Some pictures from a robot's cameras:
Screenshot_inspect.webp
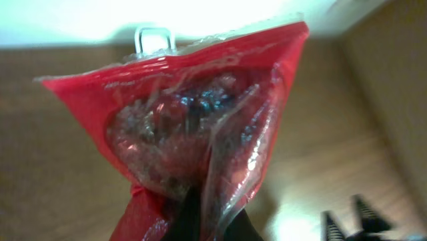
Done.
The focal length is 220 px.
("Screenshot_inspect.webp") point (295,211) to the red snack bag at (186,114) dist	583 millimetres
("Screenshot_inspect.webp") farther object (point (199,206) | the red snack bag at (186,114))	the red snack bag at (186,114)
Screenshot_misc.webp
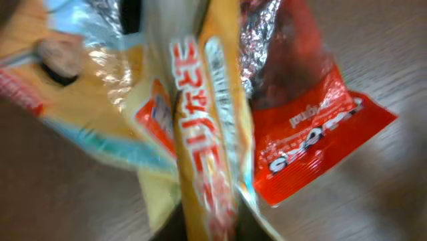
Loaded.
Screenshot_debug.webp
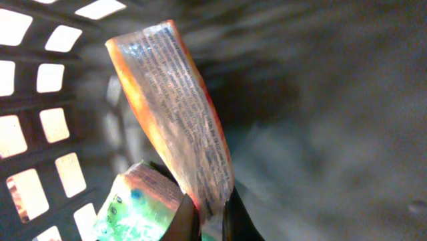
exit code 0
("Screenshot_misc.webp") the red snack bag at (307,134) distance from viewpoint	157 millimetres
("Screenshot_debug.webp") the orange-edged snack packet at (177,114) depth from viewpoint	78 millimetres
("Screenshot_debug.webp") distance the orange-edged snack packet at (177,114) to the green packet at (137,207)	68 millimetres
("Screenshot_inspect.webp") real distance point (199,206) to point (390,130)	1011 millimetres
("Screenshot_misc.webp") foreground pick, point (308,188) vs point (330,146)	point (330,146)
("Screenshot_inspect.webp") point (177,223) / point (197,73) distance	83 millimetres
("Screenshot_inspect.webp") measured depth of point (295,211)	587 millimetres
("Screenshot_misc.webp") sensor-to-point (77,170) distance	183 millimetres
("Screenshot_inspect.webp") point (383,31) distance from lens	795 millimetres
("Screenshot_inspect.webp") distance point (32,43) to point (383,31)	1093 millimetres
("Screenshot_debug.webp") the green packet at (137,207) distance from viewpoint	116 millimetres
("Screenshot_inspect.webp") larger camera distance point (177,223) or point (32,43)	point (32,43)
